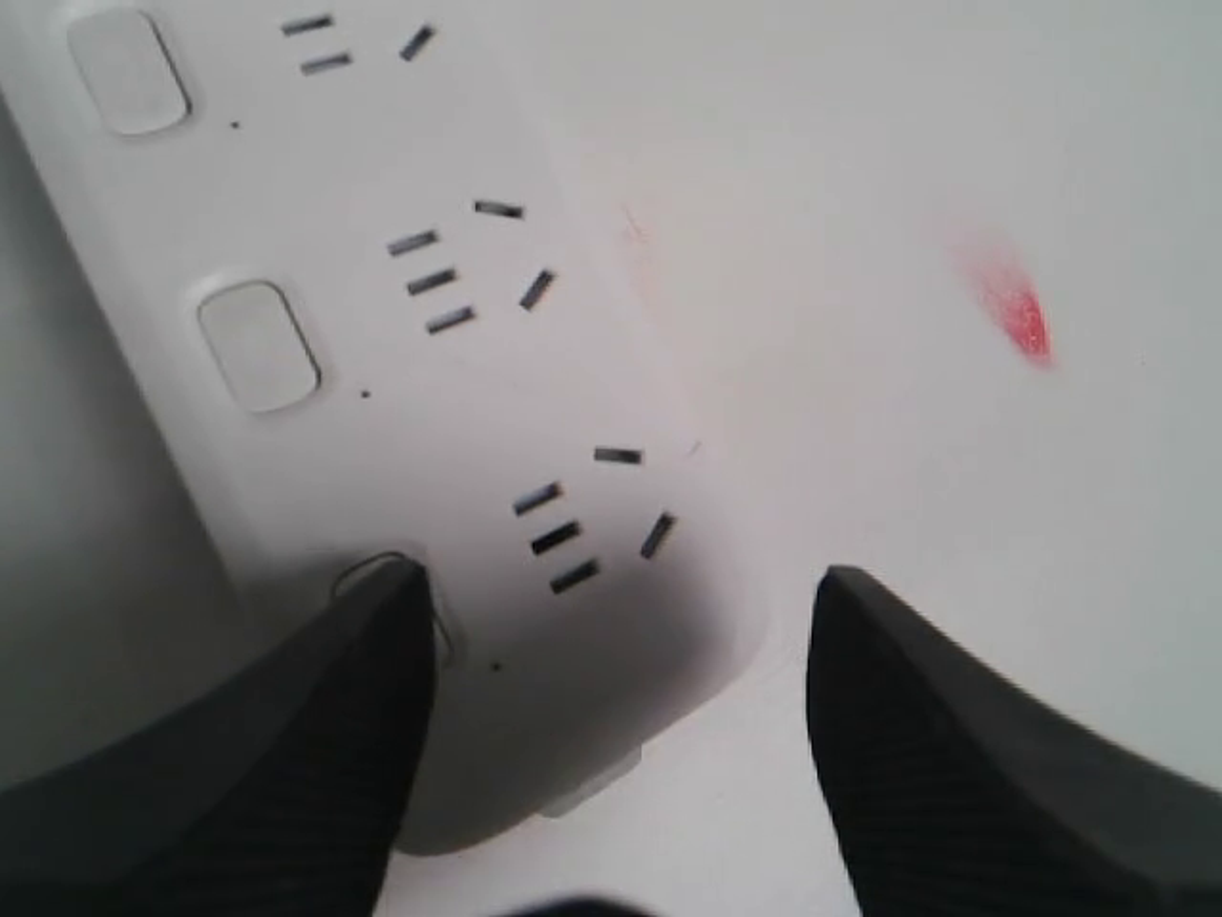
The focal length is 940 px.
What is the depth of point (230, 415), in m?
0.12
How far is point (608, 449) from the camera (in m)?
0.14
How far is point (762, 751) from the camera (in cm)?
17.9
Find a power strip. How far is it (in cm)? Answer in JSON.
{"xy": [384, 348], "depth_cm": 13.1}
